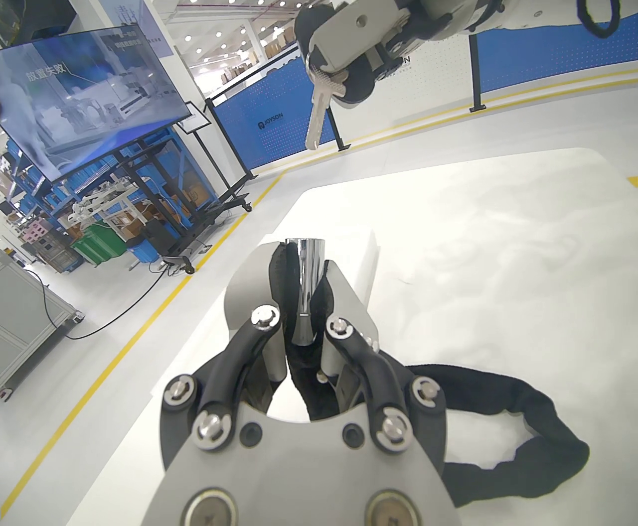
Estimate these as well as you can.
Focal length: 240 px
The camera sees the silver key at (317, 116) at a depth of 137 mm.
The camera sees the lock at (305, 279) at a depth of 116 mm.
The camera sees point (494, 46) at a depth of 1828 mm.
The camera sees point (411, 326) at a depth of 263 mm.
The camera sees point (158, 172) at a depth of 2322 mm.
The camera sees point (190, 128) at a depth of 2397 mm.
